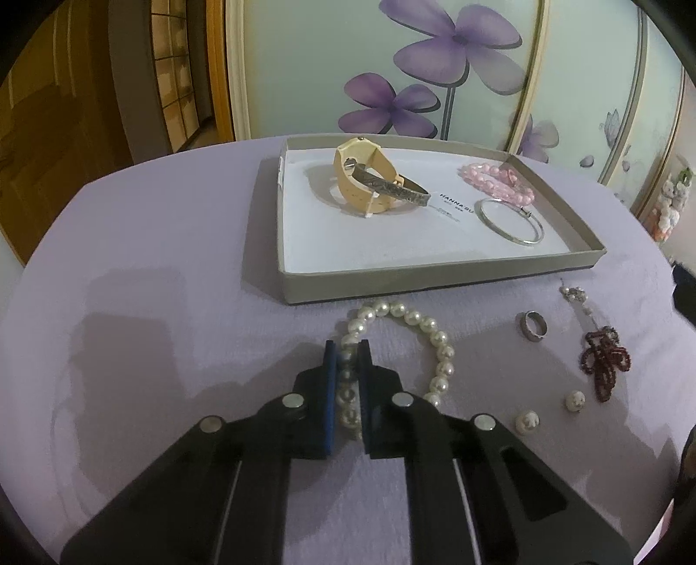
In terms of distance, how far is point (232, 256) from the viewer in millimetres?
169

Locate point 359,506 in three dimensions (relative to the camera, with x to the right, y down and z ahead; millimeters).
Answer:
(5, 94, 83)

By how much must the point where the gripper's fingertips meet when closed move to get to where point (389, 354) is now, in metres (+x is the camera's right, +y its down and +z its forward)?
(0.022, 0.001, 0.000)

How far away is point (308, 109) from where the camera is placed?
55.8 cm

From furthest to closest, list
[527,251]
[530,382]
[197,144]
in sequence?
1. [197,144]
2. [527,251]
3. [530,382]

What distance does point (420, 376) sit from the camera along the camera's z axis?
124 mm

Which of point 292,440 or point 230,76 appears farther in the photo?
point 230,76

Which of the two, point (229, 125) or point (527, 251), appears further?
point (229, 125)

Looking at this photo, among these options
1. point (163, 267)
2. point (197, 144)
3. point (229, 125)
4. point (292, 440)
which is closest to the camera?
point (292, 440)

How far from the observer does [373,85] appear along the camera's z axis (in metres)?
0.526

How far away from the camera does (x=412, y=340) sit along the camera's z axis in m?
0.137

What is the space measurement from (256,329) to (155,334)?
6.6cm

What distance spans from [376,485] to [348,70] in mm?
717

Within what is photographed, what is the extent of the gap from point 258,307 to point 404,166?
212 mm

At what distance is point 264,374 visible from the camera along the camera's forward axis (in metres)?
0.120

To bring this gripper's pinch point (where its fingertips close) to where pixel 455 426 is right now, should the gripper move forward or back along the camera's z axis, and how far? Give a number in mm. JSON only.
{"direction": "back", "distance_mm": 65}

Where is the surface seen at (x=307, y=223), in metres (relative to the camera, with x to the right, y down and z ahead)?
(-0.029, -0.044, 0.191)

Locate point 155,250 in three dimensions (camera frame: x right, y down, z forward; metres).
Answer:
(-0.150, -0.026, 0.169)

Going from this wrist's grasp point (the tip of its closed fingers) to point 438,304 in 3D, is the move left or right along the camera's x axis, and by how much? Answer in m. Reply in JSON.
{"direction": "right", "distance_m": 0.055}

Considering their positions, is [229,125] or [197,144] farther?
[197,144]

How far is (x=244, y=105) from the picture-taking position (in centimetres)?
50.2

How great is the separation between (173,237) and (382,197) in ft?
0.549

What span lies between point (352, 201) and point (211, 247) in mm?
111

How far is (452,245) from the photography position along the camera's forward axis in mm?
187

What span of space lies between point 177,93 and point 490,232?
3.054 metres

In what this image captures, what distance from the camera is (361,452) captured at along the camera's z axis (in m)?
0.100

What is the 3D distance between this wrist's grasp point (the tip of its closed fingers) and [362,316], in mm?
22
